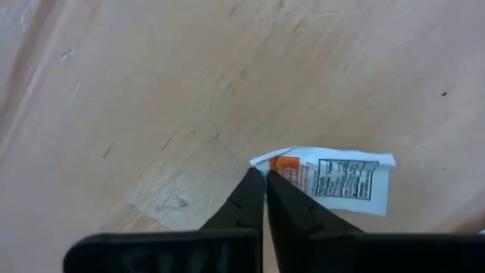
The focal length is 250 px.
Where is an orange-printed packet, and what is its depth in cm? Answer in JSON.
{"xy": [341, 177], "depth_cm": 10.0}
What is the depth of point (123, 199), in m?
0.103
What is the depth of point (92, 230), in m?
0.109
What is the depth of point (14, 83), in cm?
8.5
